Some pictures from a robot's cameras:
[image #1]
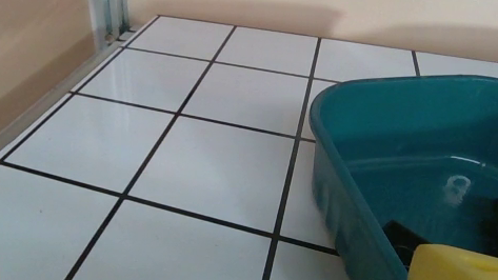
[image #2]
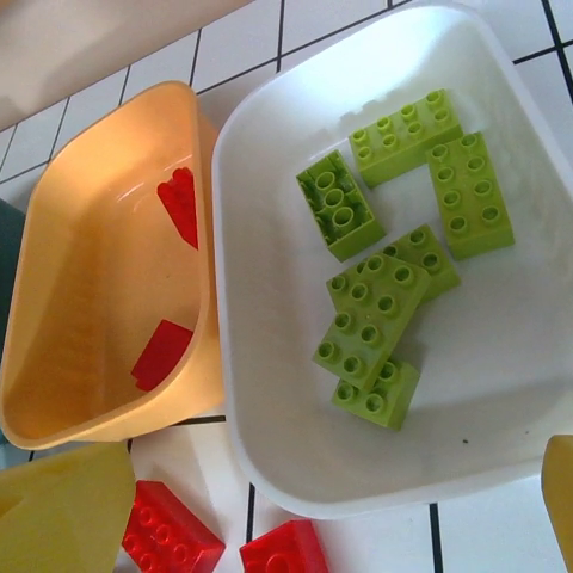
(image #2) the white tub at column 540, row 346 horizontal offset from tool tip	9.7 cm to the right
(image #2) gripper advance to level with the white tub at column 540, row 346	11.5 cm
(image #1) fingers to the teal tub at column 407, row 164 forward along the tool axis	17.5 cm
